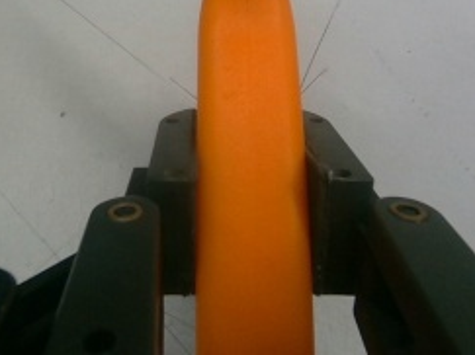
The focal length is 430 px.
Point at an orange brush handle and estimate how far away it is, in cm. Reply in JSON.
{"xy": [253, 223], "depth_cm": 7.9}
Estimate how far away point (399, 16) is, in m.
0.234
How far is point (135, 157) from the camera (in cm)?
19.8
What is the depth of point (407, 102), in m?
0.209
